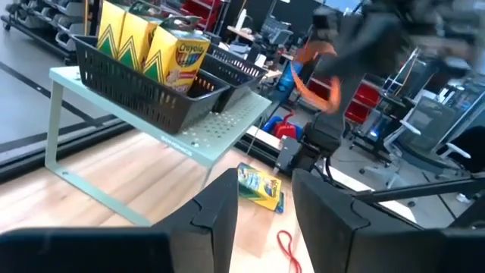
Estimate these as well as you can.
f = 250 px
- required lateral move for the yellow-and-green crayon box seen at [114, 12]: left
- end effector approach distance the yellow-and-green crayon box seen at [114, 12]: 19.4 centimetres
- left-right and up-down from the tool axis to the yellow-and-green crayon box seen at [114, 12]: left: 15.1 centimetres, up: 9.4 centimetres
